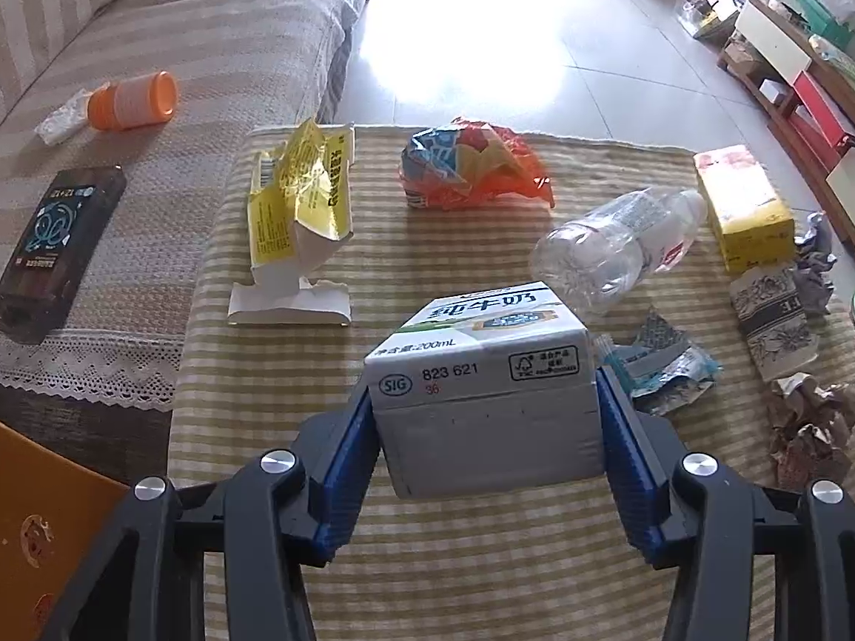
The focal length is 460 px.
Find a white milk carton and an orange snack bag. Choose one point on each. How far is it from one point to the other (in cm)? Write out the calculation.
White milk carton: at (483, 380), depth ≈ 9.3 cm
Orange snack bag: at (472, 166), depth ≈ 28.2 cm
Difference across the image ≈ 8.7 cm
Depth difference = 28.2 - 9.3 = 18.9 cm
Total distance = sqrt(difference across the image^2 + depth difference^2) = sqrt(8.7^2 + 18.9^2) = 20.8 cm
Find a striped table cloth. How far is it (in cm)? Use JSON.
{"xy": [476, 617], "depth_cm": 17.3}
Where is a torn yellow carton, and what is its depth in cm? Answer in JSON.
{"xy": [302, 203], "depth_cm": 24.3}
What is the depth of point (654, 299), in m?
0.31
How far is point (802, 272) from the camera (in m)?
0.29
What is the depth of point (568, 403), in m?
0.09
